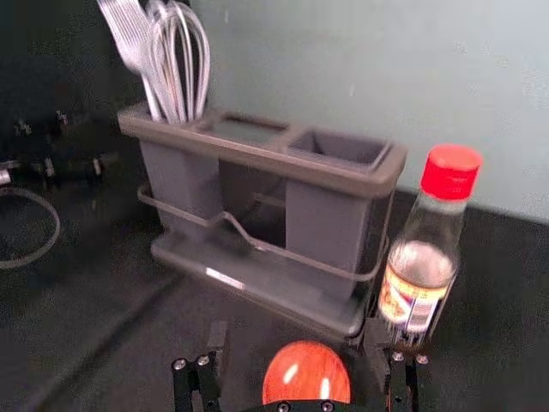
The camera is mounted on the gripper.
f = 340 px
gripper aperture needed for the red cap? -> ~2.8 centimeters.
